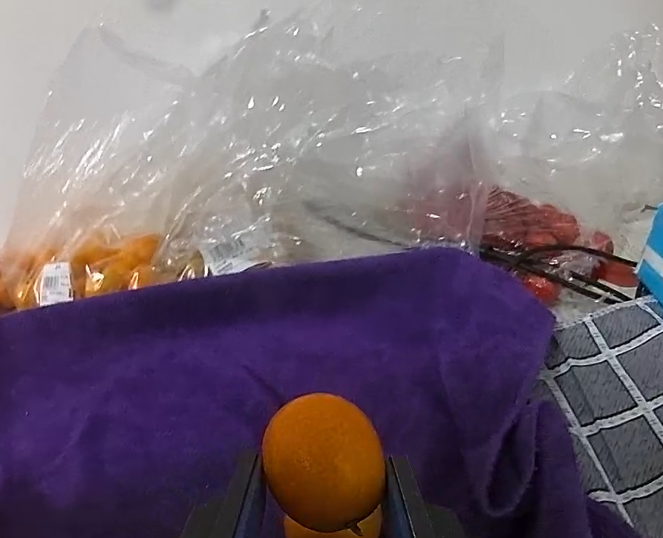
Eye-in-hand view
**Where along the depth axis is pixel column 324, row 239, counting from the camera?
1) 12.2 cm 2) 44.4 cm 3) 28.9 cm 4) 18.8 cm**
3

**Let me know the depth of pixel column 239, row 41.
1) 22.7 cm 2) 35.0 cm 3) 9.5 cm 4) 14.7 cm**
2

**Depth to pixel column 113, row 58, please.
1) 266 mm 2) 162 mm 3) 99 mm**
1

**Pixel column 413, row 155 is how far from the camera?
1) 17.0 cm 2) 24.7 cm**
2

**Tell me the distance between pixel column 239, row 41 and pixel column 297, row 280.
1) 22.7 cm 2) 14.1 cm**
1

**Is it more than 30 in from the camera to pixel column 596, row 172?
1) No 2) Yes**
1

